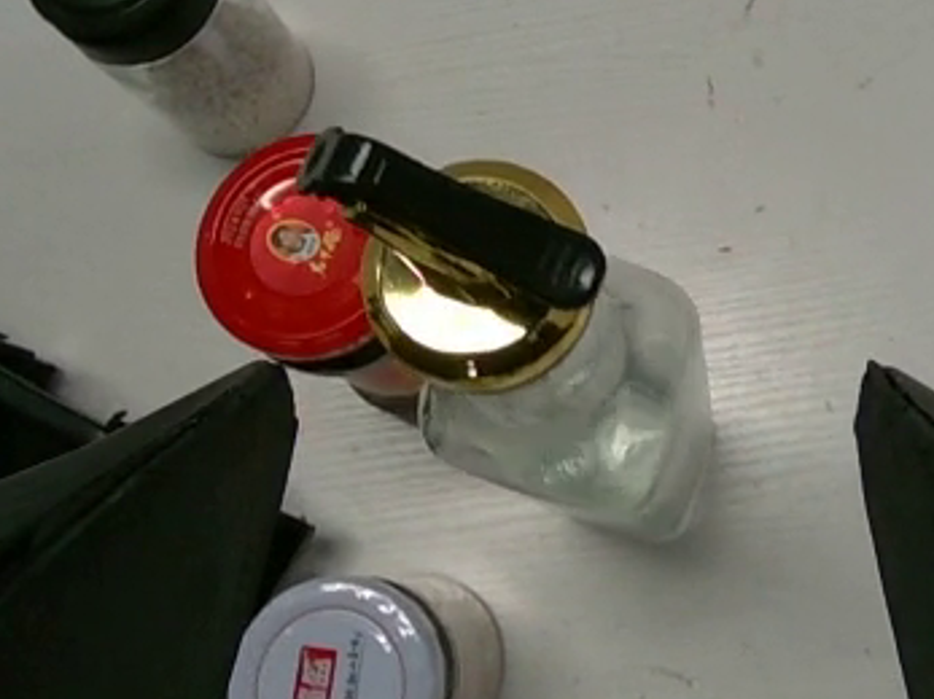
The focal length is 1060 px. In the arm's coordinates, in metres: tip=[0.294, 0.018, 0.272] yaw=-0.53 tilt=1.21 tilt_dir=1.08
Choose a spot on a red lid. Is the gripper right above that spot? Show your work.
Red lid: at (289, 256)
Spot straight below the gripper: (627, 462)
Error right in the picture ≈ -0.100 m
Error up in the picture ≈ 0.064 m
Picture right, in the arm's axes = (cos(yaw), sin(yaw)) = (cos(-0.53), sin(-0.53)) = (0.863, -0.506)
Picture up, in the arm's axes = (-sin(yaw), cos(yaw)) = (0.506, 0.863)
Move = error right × picture right + error up × picture up = -0.100 × (0.863, -0.506) + 0.064 × (0.506, 0.863) = (-0.054, 0.106) m
Target = tip + move = (0.294, 0.018) + (-0.054, 0.106) = (0.240, 0.124) m
Length of the move = √((-0.054)² + 0.106²) = 0.119 m
Lined up (within 0.02 m)? 0.119 ≥ 0.02, so no
